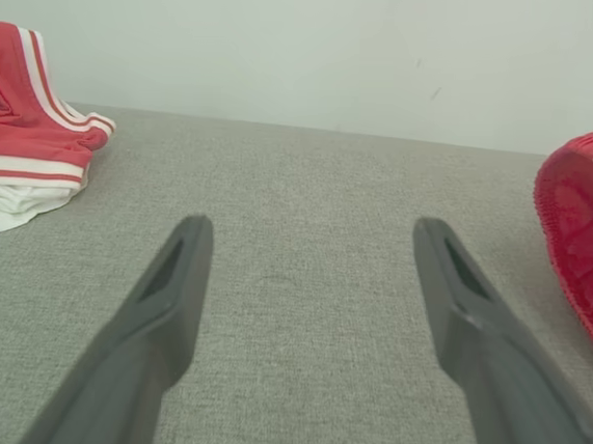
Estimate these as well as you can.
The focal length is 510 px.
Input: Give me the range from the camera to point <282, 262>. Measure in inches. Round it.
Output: 11
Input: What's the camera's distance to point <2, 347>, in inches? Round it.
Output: 9
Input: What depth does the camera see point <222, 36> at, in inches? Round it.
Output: 24
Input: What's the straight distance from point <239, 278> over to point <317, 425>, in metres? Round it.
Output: 0.09
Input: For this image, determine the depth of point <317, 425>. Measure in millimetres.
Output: 209
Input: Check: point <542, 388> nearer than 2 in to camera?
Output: No.
